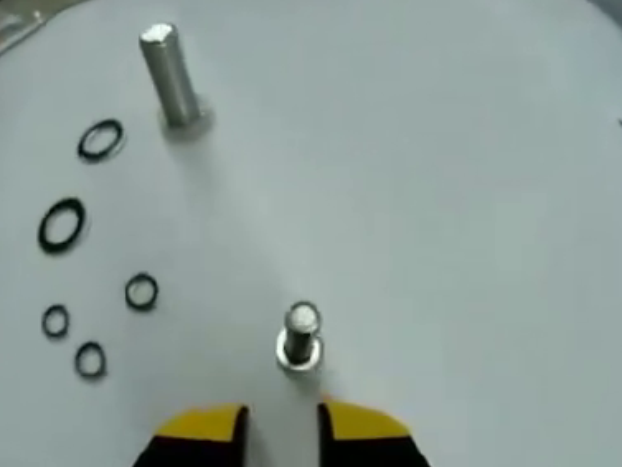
Prompt: i need the depth for the spot at (x=330, y=230)
Reply in plain English.
Response: I'd say 16.5cm.

Prompt: Depth to the spot at (x=205, y=245), please. Reply in plain English.
Response: Somewhere near 15.8cm.

Prompt: For this image, is the camera closer to the spot at (x=218, y=386) or not, when compared with the spot at (x=434, y=243)? Write 1 for yes and 0 for no.
Response: 1

Prompt: Range to the spot at (x=139, y=23)? Reply in plain English.
Response: 25.6cm.

Prompt: Along the viewing direction, how far away is the spot at (x=507, y=142)? Reply in plain English.
Response: Somewhere near 20.4cm.

Prompt: Give me the depth of the spot at (x=114, y=15). Reply in plain English.
Response: Close to 27.0cm.

Prompt: If you stretched a string from the spot at (x=330, y=230) straight to the spot at (x=218, y=386), how long would it be? Reply in plain English.
Response: That's roughly 8.7cm.

